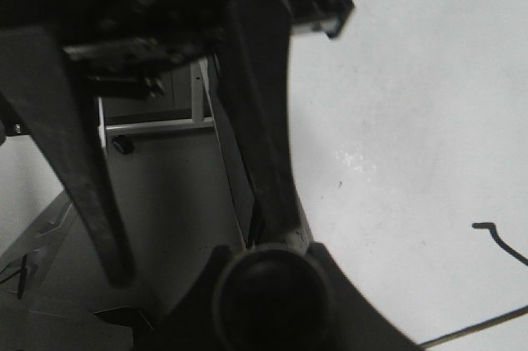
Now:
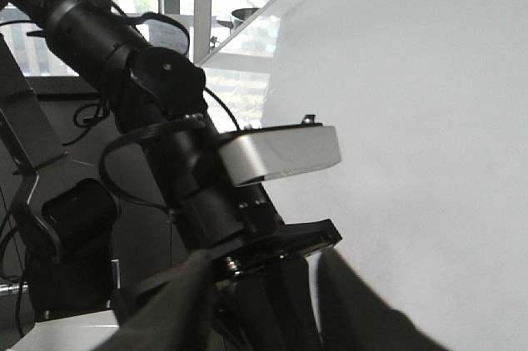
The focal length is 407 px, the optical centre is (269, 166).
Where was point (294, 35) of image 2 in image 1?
out of view
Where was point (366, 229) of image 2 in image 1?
[406, 52]
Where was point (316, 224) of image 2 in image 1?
moved
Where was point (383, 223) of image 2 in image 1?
[432, 44]
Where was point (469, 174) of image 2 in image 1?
out of view
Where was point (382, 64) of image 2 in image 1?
out of view
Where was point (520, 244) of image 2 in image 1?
out of view
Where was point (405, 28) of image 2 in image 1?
out of view
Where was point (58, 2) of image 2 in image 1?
moved
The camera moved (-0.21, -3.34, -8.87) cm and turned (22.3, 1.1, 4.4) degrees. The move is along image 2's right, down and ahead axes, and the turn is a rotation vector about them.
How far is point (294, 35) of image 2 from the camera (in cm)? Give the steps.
Match in image 1: out of view, so can't triangulate
Depth by eye ≈ 74.0 cm
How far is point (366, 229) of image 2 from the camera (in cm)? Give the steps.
Match in image 1: (406, 52)
Lens distortion: small
With the camera's turn undone = (406, 52) rotated by (-22.3, -1.1, -4.4) degrees = (390, 204)
Disparity in y = 204 - 229 = -25 px
Pixels from centre = 204 - 166 = 38 px
Depth = (focal length * move down - pixels from centre * move ahead) / disparity = (407 * (-3.34) - 38 * (-8.87)) / (-25) = (-1359.38 - (-337.06)) / (-25) = -1022.32 / (-25) = 40.9 cm
